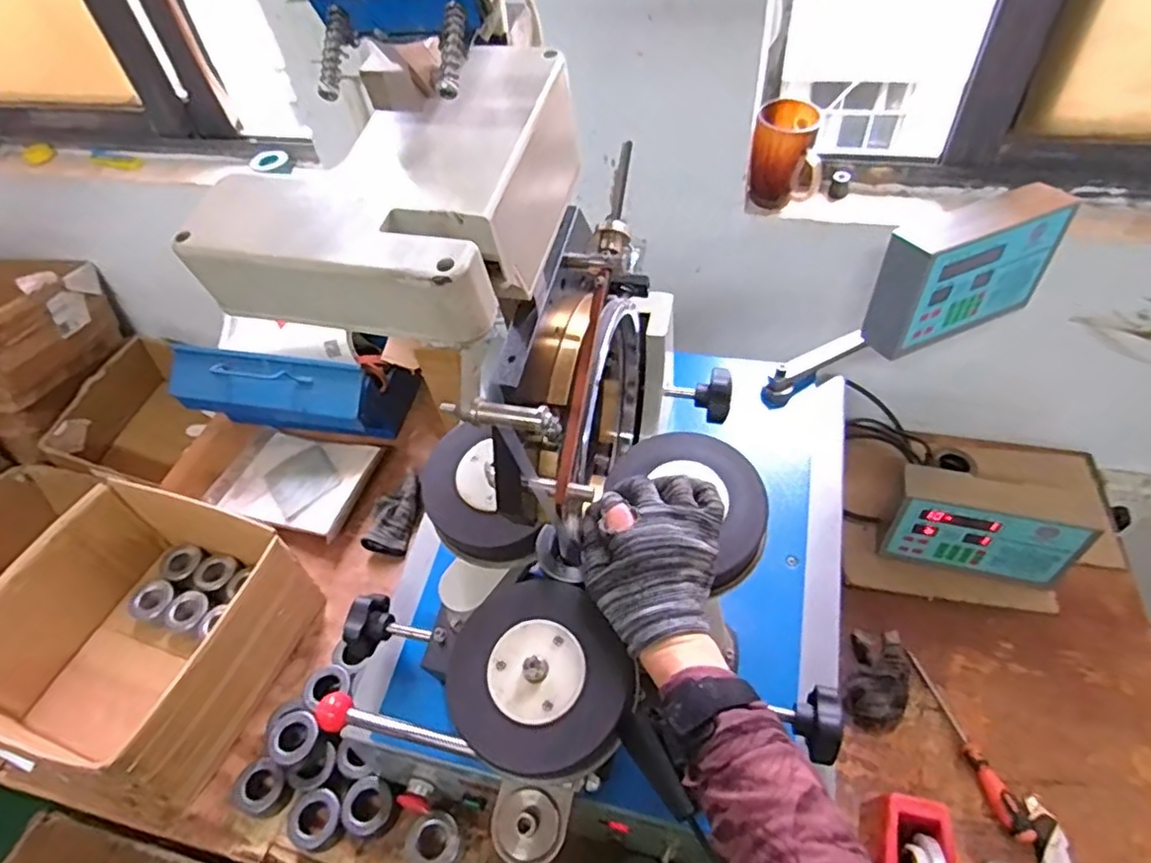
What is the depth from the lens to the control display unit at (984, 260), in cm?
77.1
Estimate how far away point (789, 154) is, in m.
0.824
